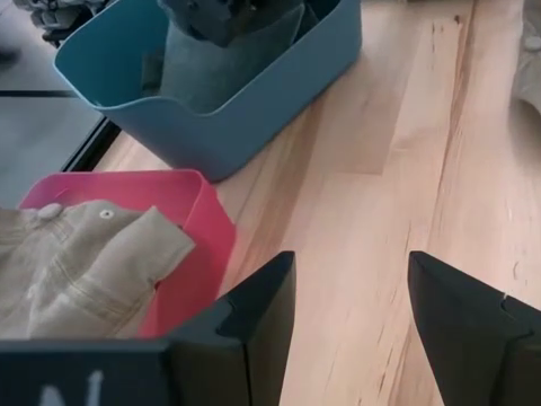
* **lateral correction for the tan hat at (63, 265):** left
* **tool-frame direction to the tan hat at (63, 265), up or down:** down
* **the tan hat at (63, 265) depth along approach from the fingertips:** 0.084 meters
